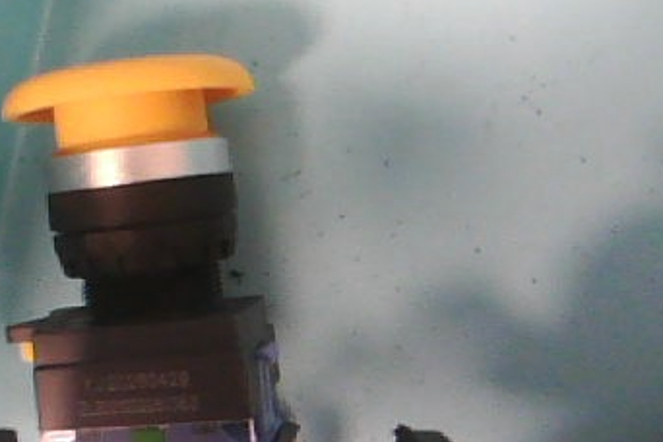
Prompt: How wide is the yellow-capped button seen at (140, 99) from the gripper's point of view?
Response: Looks like 1.2 centimeters.

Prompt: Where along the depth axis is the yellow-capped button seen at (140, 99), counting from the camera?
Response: It's roughly 13.8 centimeters from the lens.

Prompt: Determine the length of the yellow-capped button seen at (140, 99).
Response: Approximately 3.8 centimeters.

